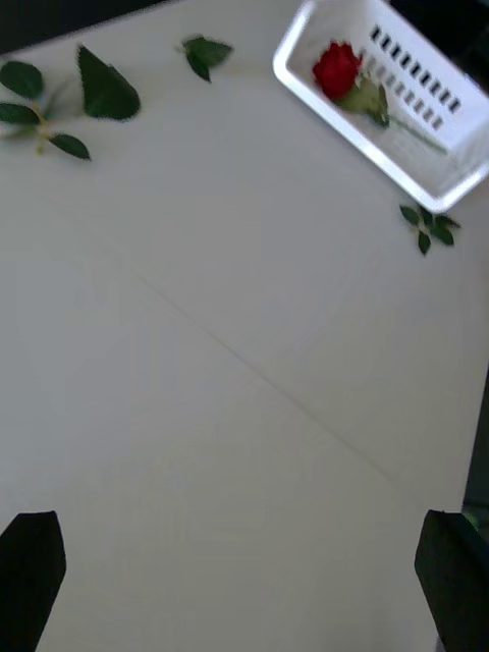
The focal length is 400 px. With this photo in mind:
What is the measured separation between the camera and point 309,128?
639 millimetres

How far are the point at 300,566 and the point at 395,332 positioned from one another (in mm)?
310

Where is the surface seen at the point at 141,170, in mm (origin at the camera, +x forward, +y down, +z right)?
(461, -180, -117)

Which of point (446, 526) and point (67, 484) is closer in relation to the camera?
point (446, 526)

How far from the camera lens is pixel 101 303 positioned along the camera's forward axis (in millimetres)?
376

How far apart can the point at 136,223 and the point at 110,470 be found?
0.251 m

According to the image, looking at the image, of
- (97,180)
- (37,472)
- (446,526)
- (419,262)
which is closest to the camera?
(446,526)

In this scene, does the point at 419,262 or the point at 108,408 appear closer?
the point at 108,408

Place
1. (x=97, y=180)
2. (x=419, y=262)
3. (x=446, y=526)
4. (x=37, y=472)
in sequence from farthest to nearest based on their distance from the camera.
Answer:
(x=419, y=262) > (x=97, y=180) > (x=37, y=472) > (x=446, y=526)

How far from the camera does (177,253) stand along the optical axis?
435 millimetres

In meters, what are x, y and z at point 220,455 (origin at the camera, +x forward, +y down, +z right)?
(0.363, 0.118, -0.020)

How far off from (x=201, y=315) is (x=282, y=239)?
167 mm

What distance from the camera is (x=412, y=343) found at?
0.530 meters

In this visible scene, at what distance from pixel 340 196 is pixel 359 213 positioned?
38 mm

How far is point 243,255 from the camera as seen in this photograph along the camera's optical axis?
47.3 centimetres

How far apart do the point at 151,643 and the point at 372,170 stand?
2.235 ft

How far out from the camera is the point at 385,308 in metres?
0.538

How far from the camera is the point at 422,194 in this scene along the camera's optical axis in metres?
0.644

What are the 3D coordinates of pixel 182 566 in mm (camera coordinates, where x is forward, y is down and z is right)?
(314, 191, -47)

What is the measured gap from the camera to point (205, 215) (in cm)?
47.3

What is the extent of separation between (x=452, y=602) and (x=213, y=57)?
696 mm

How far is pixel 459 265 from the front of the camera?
0.657 m

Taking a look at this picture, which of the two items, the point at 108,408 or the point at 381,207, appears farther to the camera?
the point at 381,207
